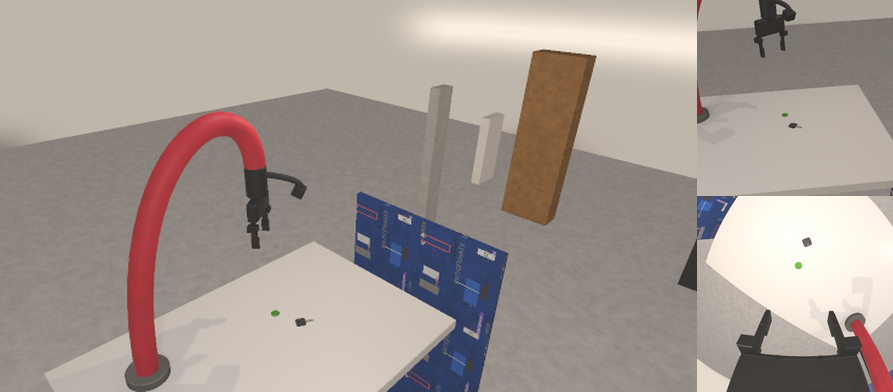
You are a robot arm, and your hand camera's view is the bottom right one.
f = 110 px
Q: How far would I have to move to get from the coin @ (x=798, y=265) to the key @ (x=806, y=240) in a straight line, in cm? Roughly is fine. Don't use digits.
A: Eight centimetres.
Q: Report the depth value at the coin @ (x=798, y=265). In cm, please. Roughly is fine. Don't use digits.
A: Thirty-four centimetres.
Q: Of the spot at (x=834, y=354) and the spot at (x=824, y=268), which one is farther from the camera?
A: The spot at (x=834, y=354).
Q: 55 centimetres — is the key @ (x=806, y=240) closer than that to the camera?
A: Yes.
